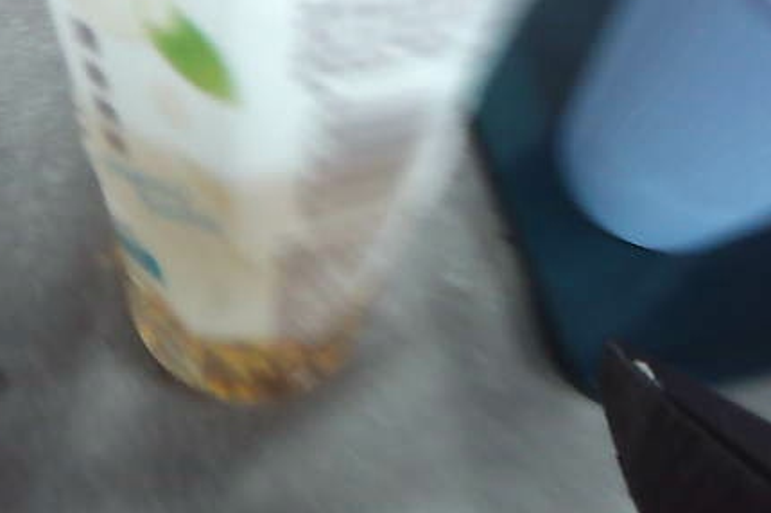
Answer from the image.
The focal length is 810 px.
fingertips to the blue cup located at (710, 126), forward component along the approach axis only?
0.073 m
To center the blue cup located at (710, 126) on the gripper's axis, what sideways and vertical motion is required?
Right 0.092 m, up 0.016 m
